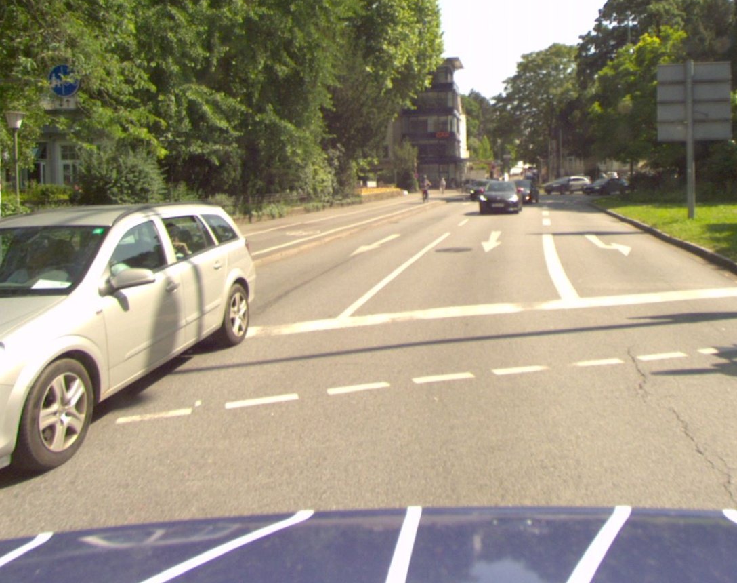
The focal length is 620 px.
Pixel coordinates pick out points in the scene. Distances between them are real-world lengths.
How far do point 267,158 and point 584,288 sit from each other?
15752mm

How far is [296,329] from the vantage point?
770 cm

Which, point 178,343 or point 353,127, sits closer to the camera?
point 178,343

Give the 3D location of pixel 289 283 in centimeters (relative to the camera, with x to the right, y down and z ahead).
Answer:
(-133, -20, 1106)

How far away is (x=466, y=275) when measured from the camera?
11126mm

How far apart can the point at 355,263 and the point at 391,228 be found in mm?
8713

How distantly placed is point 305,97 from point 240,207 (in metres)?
5.07

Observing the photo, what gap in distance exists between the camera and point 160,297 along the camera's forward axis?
16.7 ft

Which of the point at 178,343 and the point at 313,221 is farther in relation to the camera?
the point at 313,221

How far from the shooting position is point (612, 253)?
13.6 meters

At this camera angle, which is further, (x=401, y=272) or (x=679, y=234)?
(x=679, y=234)

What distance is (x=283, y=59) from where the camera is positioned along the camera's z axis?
71.8 feet

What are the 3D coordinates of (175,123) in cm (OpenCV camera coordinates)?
(-599, -529, 1931)

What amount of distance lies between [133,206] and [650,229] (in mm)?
14832

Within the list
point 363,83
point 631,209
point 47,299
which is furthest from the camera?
point 363,83

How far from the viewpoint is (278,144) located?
2262cm

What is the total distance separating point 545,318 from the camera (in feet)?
25.7

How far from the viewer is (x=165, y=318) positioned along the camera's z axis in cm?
507

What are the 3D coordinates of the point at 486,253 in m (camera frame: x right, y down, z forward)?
(2.74, -0.88, 13.92)

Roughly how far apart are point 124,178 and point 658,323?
1384 centimetres

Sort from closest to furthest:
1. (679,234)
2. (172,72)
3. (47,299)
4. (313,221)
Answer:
(47,299) < (679,234) < (172,72) < (313,221)

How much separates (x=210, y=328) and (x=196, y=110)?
1683 cm

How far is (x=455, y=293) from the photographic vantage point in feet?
31.5
